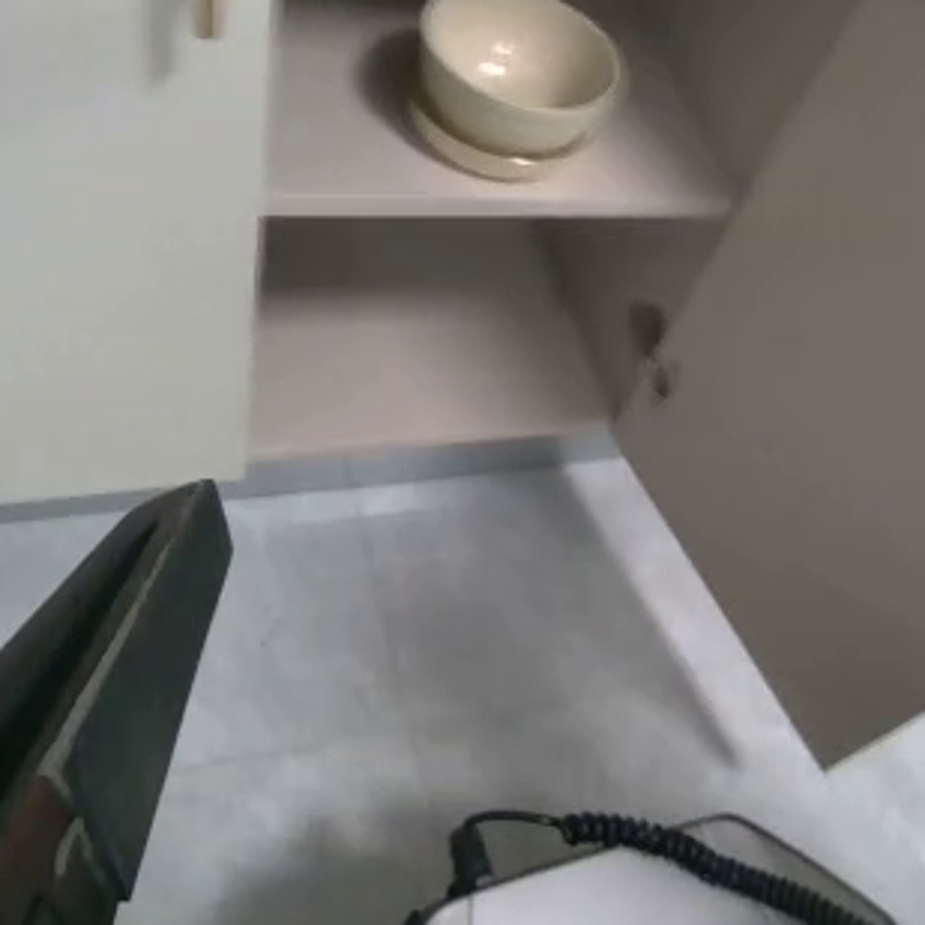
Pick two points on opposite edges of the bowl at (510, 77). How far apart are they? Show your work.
Actual size: about 14.2 cm
Endpoints: (423, 77), (624, 77)
Apparent size = 624 - 423 = 201 px
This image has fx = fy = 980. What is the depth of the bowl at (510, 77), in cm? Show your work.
Depth = focal length * actual size / apparent size = 980 * 14.2 / 201 = 69.2 cm
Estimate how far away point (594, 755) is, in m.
0.977
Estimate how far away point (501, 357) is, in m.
1.024
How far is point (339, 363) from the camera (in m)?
0.952
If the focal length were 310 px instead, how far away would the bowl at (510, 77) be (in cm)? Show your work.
Depth = focal length * actual size / apparent size = 310 * 14.2 / 201 = 21.9 cm
